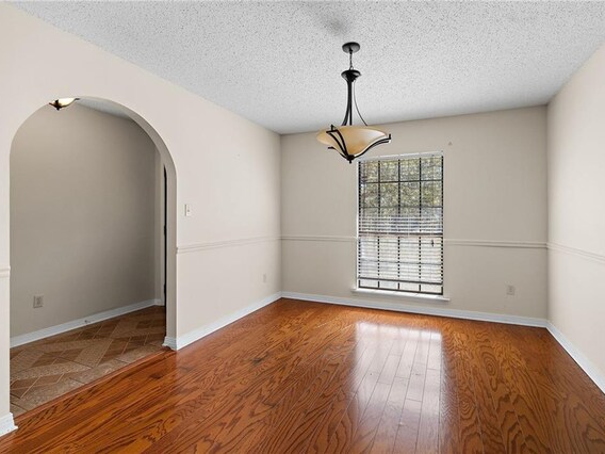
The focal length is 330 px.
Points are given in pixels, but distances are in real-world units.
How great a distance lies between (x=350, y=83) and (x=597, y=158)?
78.9 inches

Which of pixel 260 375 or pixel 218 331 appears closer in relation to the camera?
pixel 260 375

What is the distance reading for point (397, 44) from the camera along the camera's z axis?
2441mm

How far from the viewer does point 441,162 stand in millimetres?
4285

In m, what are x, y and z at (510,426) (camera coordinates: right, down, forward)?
(1.27, 1.22, 1.98)

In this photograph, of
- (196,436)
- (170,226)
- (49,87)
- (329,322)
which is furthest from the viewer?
(329,322)

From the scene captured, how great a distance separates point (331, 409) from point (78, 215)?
364cm

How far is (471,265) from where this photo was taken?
13.5ft

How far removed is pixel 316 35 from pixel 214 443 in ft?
8.77

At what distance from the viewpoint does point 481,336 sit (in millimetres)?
3497

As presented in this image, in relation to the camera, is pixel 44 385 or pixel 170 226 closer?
pixel 44 385

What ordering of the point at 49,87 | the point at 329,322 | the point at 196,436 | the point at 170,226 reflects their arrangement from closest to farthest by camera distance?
the point at 196,436 < the point at 49,87 < the point at 170,226 < the point at 329,322

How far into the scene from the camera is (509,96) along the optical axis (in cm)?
344

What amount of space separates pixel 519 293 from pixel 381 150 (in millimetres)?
2458

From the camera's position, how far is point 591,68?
8.40 feet

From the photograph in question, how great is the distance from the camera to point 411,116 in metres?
4.20

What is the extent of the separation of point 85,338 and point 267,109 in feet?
10.5

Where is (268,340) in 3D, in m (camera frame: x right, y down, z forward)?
(-0.34, 1.18, 3.50)

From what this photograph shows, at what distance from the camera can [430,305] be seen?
14.2ft

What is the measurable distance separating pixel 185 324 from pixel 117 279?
167 cm

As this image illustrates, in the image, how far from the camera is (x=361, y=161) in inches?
187

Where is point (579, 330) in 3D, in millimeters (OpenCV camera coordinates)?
(2425, 907, 2820)
